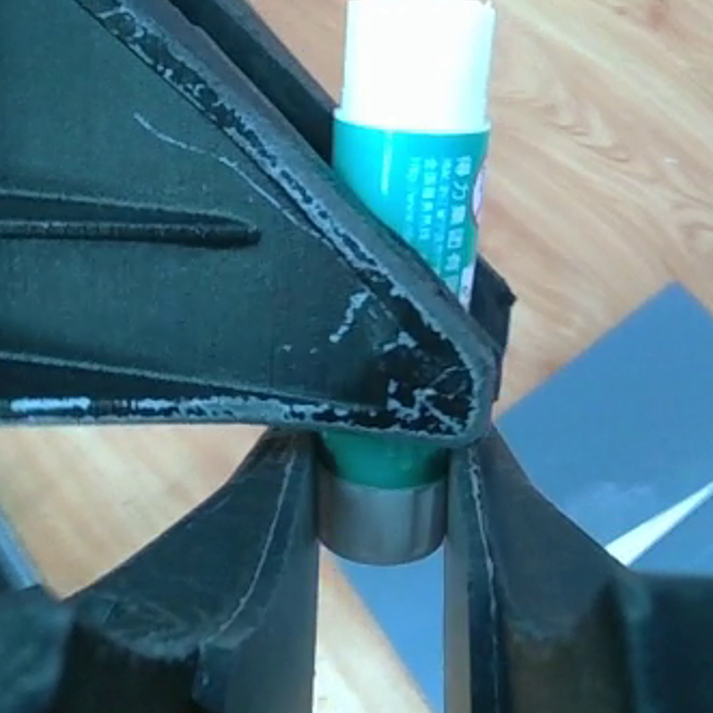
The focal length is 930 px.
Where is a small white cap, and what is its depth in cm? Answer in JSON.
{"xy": [416, 35], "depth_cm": 10.3}
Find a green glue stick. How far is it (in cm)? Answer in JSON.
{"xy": [410, 149], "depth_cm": 10.7}
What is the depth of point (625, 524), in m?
0.43
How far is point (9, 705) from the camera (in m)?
0.04
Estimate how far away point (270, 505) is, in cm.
10.3
